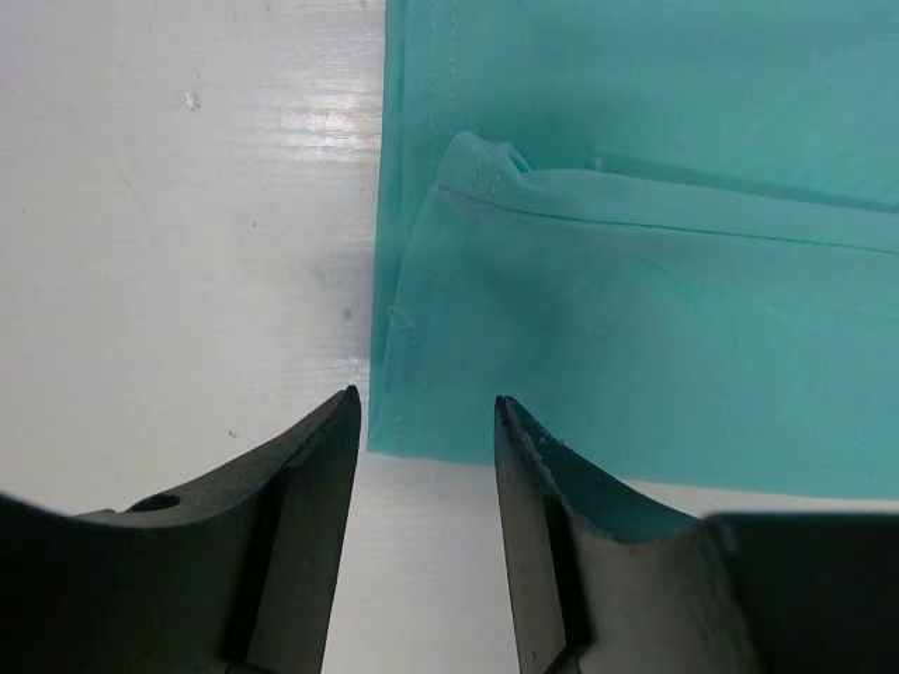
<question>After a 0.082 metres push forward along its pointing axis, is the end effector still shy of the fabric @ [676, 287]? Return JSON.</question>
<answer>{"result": false}</answer>
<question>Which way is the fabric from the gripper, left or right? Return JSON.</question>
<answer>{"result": "right"}</answer>
